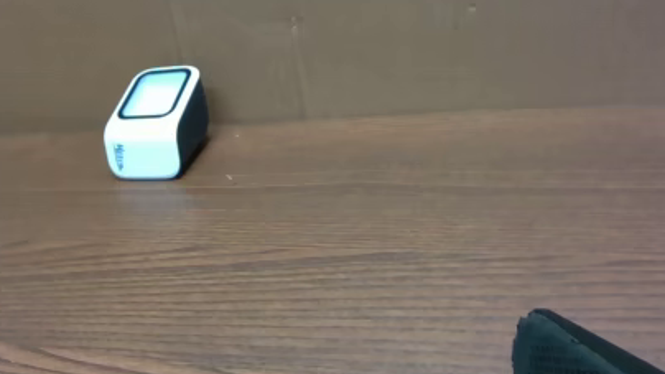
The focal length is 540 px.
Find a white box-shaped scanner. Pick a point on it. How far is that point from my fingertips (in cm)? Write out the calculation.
Where the fingertips would meet: at (259, 335), depth: about 9.5 cm
White box-shaped scanner: at (160, 117), depth: about 56.6 cm
Ahead = object depth - fingertip depth = 56.6 - 9.5 = 47.1 cm
Right of the fingertips: about -10.5 cm
Down from the fingertips: about -5.8 cm
Distance = sqrt(ahead^2 + right^2 + down^2) = sqrt(47.1^2 + (-10.5)^2 + (-5.8)^2) = 48.6 cm
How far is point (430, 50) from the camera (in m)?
0.58
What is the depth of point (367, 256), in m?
0.40
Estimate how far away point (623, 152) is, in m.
0.46
